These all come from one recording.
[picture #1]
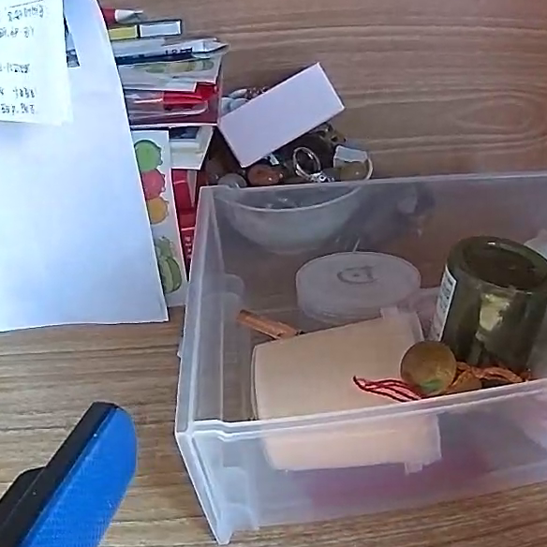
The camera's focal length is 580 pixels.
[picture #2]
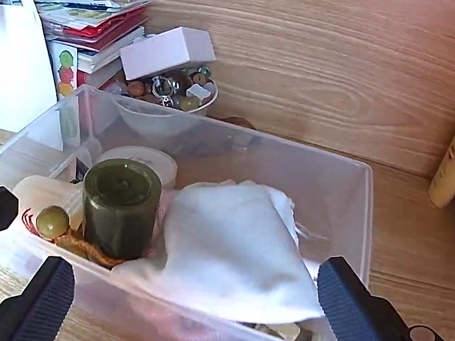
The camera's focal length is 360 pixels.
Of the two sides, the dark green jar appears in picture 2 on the left.
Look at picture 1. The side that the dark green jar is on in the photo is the right.
